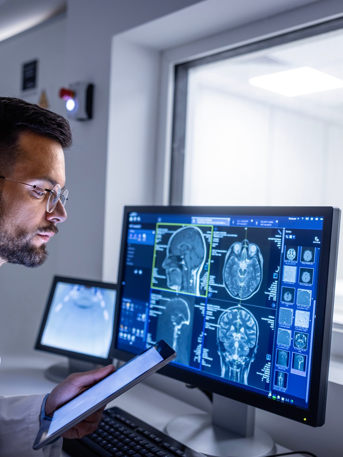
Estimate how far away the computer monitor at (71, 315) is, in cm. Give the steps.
Opposite edges: (87, 280), (73, 358)
Physical span ~ 25.4 cm
Span in the image = sqrt((87 - 73)**2 + (358 - 280)**2) = 79 px
Focal length ~ 470 px
Distance = focal length * physical span / span in the image = 470 * 25.4 / 79 = 151.1 cm
